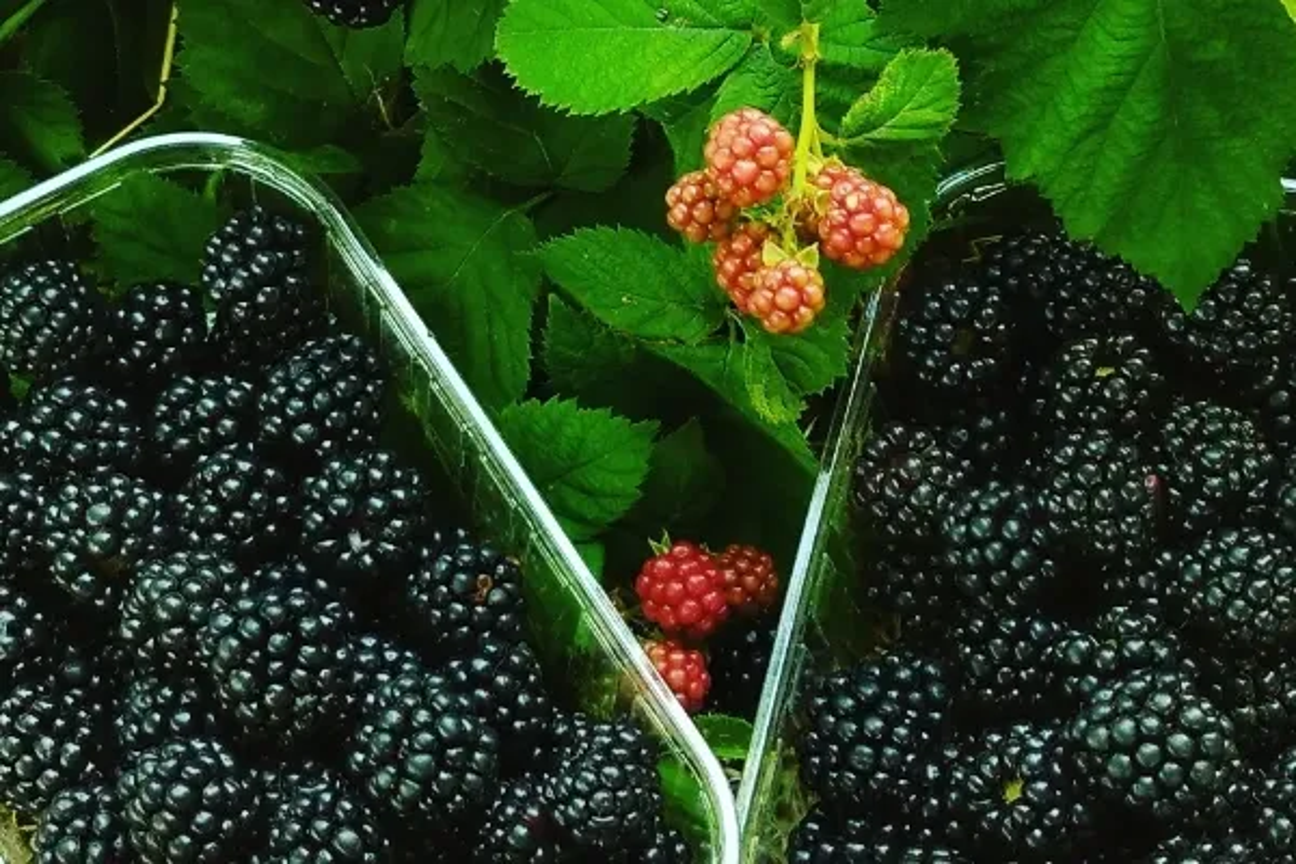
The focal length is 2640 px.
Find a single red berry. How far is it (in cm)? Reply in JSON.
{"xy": [860, 219], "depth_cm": 41.4}
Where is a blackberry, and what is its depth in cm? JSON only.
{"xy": [1156, 748], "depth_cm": 44.7}
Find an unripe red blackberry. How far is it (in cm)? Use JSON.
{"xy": [750, 156], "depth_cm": 40.9}
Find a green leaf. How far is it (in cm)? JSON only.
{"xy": [463, 279], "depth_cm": 53.2}
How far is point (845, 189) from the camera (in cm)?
41.6
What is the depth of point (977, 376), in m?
0.492
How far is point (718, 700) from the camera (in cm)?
52.8
